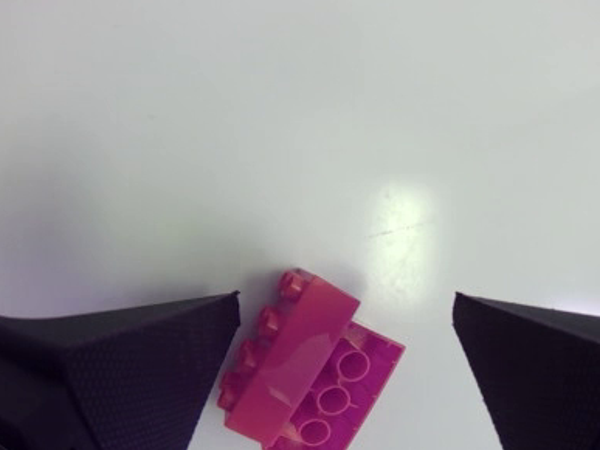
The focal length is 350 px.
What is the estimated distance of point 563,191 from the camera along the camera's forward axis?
172 mm

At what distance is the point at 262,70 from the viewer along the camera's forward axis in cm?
14.3

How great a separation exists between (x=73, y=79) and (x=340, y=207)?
13.7cm

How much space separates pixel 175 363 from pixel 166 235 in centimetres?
7.0

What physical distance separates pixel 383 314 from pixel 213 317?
0.082 m

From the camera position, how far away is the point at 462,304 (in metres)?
0.099

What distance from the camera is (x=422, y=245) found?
0.152 m

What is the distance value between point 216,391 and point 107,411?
0.092 meters

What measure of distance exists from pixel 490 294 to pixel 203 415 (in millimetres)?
148

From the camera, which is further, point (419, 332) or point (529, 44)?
point (529, 44)

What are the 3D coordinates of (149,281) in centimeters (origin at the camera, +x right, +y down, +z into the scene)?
(-6.1, 2.3, 13.2)

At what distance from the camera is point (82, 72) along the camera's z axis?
0.422 ft

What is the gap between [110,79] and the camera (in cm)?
13.1

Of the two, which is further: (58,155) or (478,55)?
(478,55)

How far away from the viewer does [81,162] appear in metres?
0.128

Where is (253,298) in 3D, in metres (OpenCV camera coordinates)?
(-0.019, 0.029, 0.139)

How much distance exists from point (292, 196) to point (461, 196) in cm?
8.2

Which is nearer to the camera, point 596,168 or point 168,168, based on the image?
point 168,168

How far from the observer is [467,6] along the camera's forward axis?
0.544 feet

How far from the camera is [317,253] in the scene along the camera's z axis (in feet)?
0.472

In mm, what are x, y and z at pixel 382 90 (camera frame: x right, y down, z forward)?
(37, -62, 152)
